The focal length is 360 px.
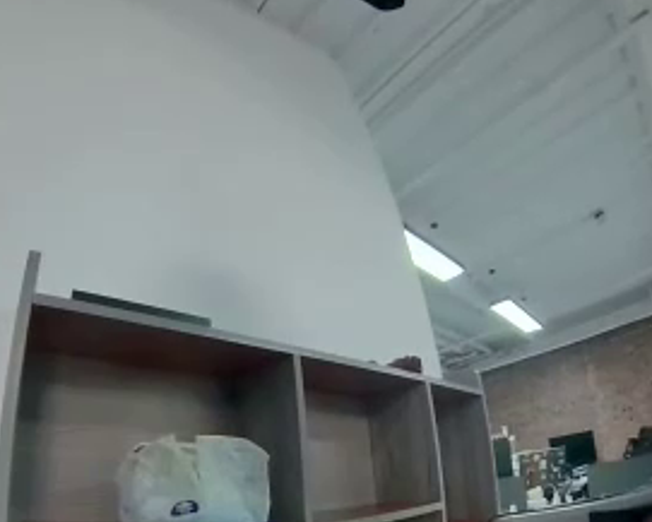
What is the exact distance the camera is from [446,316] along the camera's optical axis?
15.053 feet

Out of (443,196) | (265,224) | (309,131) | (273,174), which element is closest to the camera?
(265,224)

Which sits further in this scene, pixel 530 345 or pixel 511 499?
pixel 530 345

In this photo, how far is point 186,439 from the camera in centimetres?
40.8

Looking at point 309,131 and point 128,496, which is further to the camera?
point 309,131

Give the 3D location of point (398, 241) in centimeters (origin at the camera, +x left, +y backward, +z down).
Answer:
(-22.3, -121.4, -6.2)

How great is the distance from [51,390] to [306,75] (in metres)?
1.524

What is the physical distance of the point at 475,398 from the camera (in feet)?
2.731

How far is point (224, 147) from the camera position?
82.8cm

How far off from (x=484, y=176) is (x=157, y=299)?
306.9 cm

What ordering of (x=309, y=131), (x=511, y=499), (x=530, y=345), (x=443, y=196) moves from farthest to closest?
(x=530, y=345) → (x=443, y=196) → (x=511, y=499) → (x=309, y=131)

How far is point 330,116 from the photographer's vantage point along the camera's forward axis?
141.1cm

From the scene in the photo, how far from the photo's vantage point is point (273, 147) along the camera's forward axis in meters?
0.974

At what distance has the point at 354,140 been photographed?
4.706 ft

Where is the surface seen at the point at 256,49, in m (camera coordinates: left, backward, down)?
(0.208, -1.352, -0.795)

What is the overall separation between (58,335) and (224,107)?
0.786 m

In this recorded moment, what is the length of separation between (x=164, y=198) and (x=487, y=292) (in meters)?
4.531

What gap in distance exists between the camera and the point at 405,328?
3.206 feet

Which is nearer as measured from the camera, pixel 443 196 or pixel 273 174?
pixel 273 174

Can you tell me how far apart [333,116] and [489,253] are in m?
2.996

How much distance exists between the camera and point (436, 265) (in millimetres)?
3327

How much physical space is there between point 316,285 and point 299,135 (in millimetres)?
537

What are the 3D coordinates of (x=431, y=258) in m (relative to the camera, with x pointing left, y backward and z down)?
(-0.877, -3.234, -0.038)
